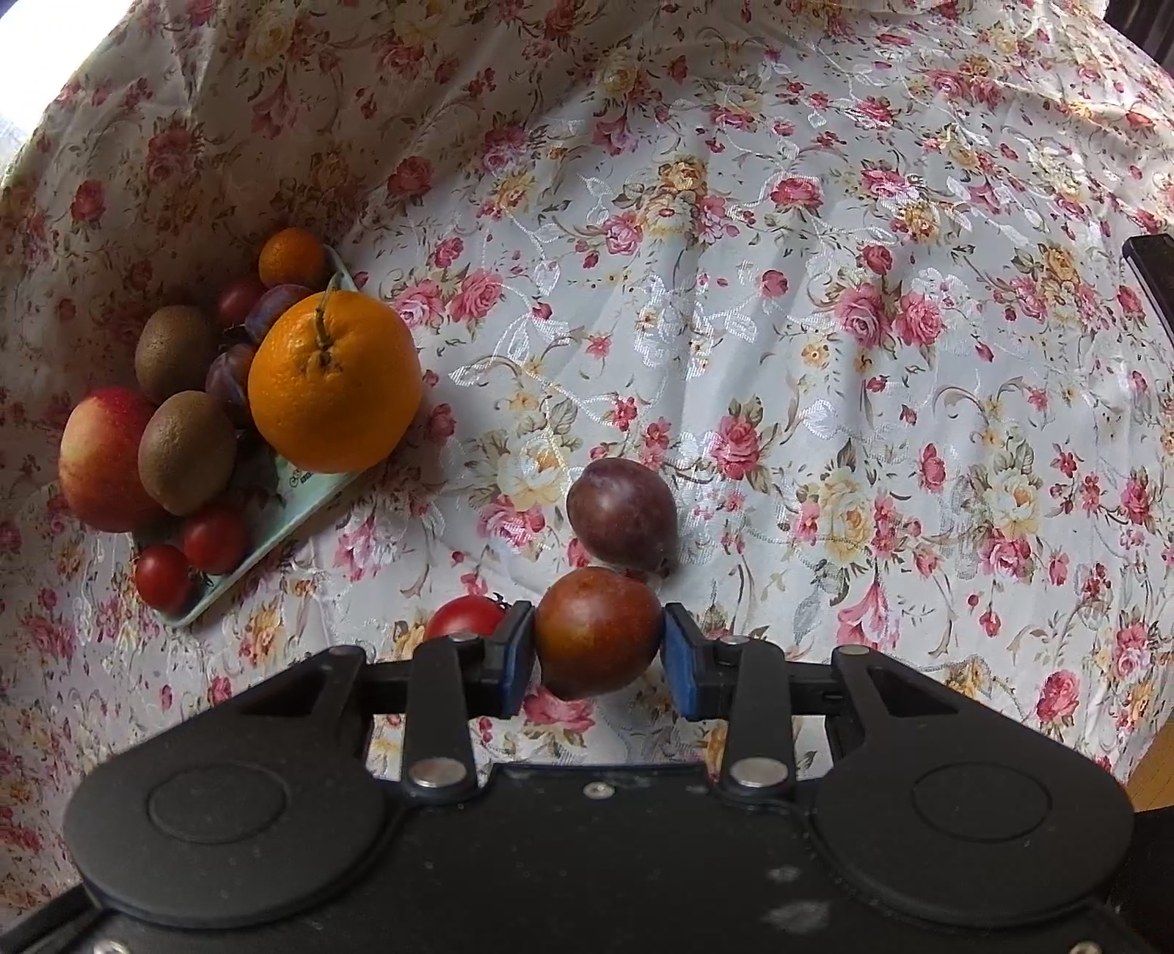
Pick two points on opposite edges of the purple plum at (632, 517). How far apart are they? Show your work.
Actual size: about 3.6 cm
Edge pixels: (567, 517), (678, 517)
Size in pixels = 678 - 567 = 111 px
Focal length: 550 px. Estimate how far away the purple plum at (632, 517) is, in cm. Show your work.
Depth = focal length * actual size / size in pixels = 550 * 3.6 / 111 = 17.8 cm
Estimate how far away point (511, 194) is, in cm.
23.7
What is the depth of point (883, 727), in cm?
6.1
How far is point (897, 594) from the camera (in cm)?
17.6
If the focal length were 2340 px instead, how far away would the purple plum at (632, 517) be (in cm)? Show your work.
Depth = focal length * actual size / size in pixels = 2340 * 3.6 / 111 = 75.9 cm
